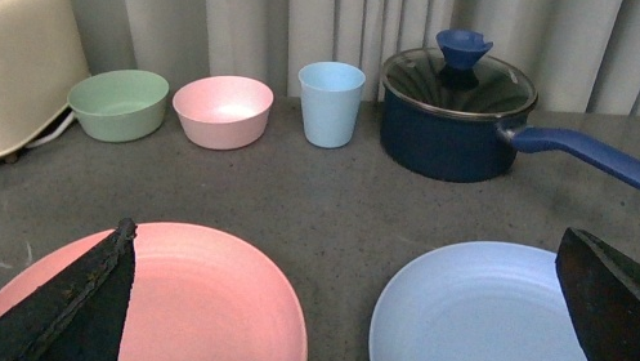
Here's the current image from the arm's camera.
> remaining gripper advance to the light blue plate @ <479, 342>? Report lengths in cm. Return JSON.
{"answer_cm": 16.9}
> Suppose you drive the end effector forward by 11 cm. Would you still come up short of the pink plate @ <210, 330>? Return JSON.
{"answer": true}
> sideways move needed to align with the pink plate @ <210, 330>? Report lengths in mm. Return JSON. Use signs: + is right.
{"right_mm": -73}
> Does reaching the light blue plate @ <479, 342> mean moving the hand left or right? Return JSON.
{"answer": "right"}
